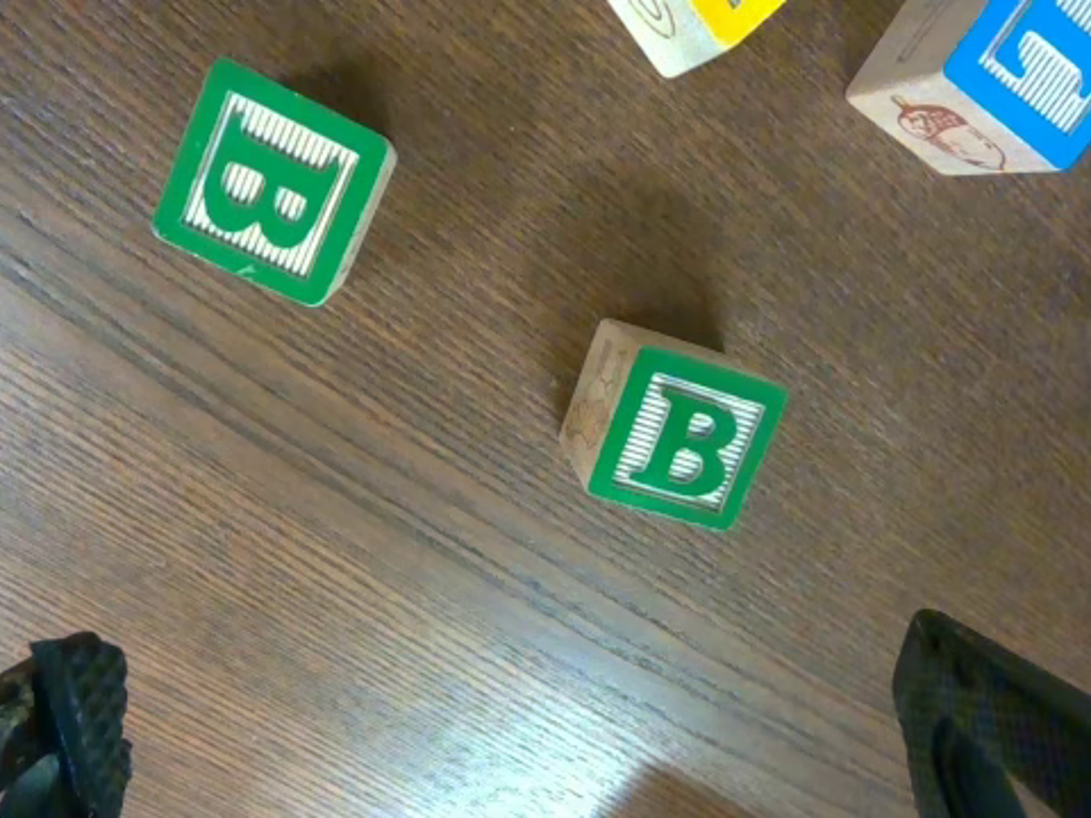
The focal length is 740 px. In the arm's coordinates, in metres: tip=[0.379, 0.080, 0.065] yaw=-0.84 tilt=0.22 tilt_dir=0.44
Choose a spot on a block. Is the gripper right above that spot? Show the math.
Block: at (282, 169)
Where the gripper would land: (464, 480)
Error right in the image ≈ -0.030 m
Error up in the image ≈ 0.063 m
Image right, in the arm's axes = (cos(yaw), sin(yaw)) = (cos(-0.84), sin(-0.84)) = (0.667, -0.745)
Image up, in the arm's axes = (-sin(yaw), cos(yaw)) = (0.745, 0.667)
Move = error right · image right + error up · image up = -0.030 · (0.667, -0.745) + 0.063 · (0.745, 0.667) = (0.027, 0.064) m
Target = tip + move = (0.379, 0.080) + (0.027, 0.064) = (0.406, 0.144) m
Length of the move = √(0.027² + 0.064²) = 0.069 m
Lined up (within 0.02 m)? 0.069 ≥ 0.02, so no
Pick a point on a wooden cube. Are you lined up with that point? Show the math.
Wooden cube: at (685, 32)
Where the gripper would land: (464, 480)
Error right in the image ≈ 0.037 m
Error up in the image ≈ 0.088 m
Image right, in the arm's axes = (cos(yaw), sin(yaw)) = (cos(-0.84), sin(-0.84)) = (0.667, -0.745)
Image up, in the arm's axes = (-sin(yaw), cos(yaw)) = (0.745, 0.667)
Move = error right · image right + error up · image up = 0.037 · (0.667, -0.745) + 0.088 · (0.745, 0.667) = (0.090, 0.031) m
Target = tip + move = (0.379, 0.080) + (0.090, 0.031) = (0.469, 0.111) m
Length of the move = √(0.090² + 0.031²) = 0.095 m
Lined up (within 0.02 m)? 0.095 ≥ 0.02, so no
